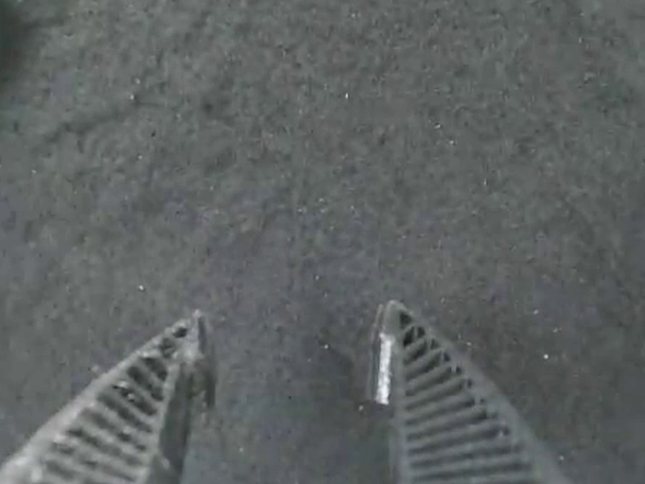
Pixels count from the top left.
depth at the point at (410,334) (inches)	5.0
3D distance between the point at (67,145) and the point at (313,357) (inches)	3.4
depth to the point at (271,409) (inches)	6.6
